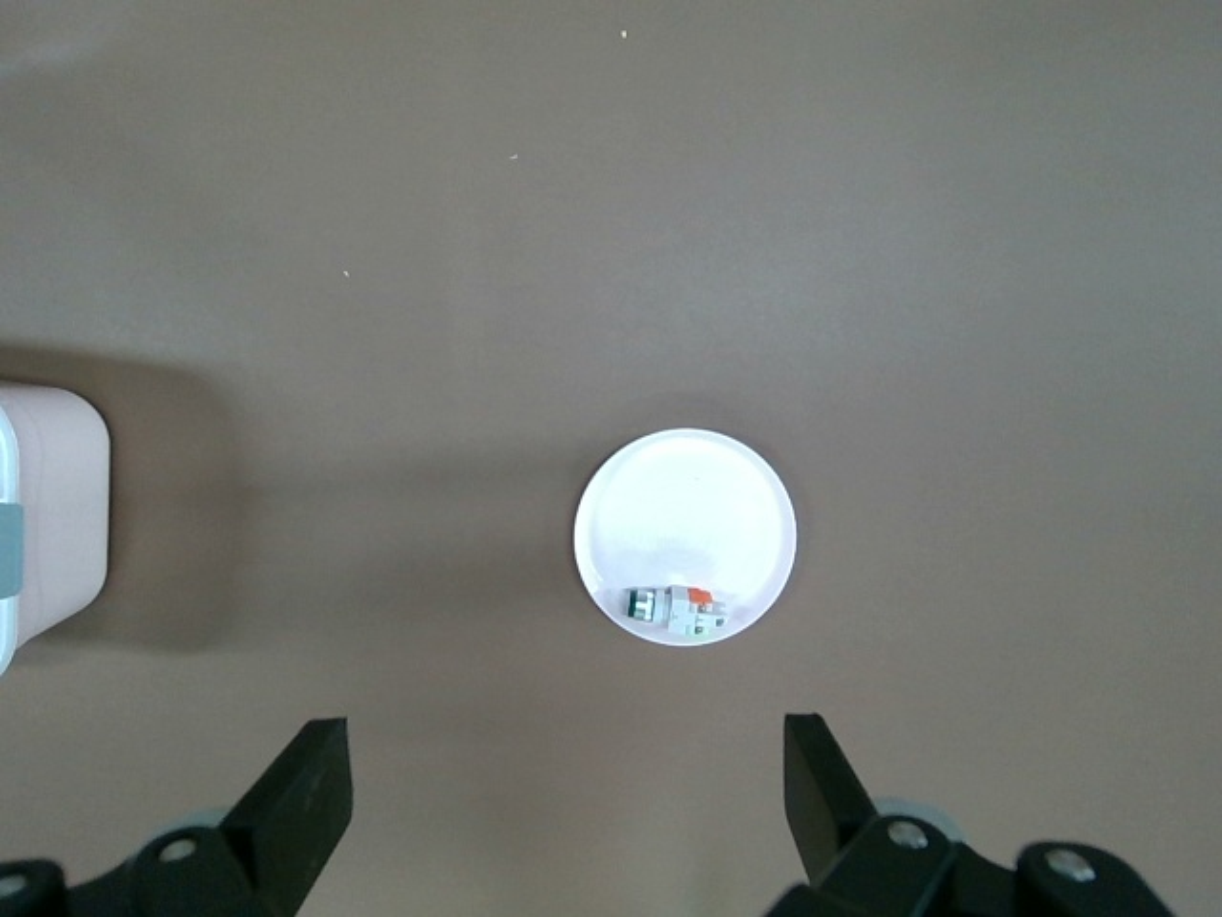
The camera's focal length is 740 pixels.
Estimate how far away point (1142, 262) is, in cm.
59.7
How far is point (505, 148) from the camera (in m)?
0.59
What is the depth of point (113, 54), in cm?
59.0
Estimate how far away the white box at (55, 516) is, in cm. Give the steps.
Real size ≈ 18.4 cm
Edge pixels: (55, 390), (55, 623)
Size in pixels = 623 - 390 = 233 px
Depth = focal length × real size / size in pixels = 740 × 18.4 / 233 = 58.4 cm
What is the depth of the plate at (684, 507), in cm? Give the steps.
Real size ≈ 18.6 cm
Edge pixels: (573, 537), (795, 537)
Size in pixels = 795 - 573 = 222 px
Depth = focal length × real size / size in pixels = 740 × 18.6 / 222 = 62.0 cm
